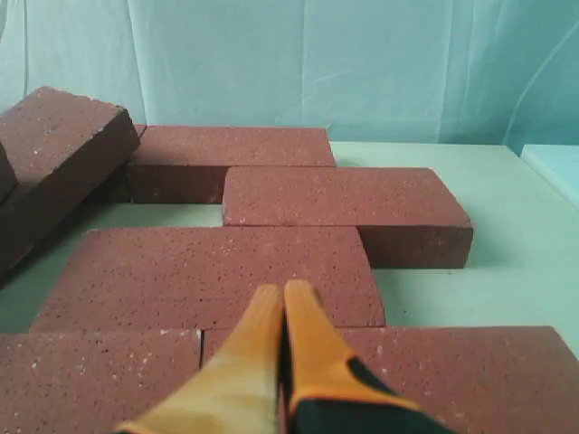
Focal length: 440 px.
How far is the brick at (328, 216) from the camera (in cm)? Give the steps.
True span ≈ 22.7 cm
Edges: (223, 215), (468, 218)
Span in pixels = √((468 − 223)² + (218 − 215)²) = 245 px
Depth = focal length × true span / span in pixels = 440 × 22.7 / 245 = 40.8 cm
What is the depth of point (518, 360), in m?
0.271
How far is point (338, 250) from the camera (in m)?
0.369
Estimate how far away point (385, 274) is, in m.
0.418
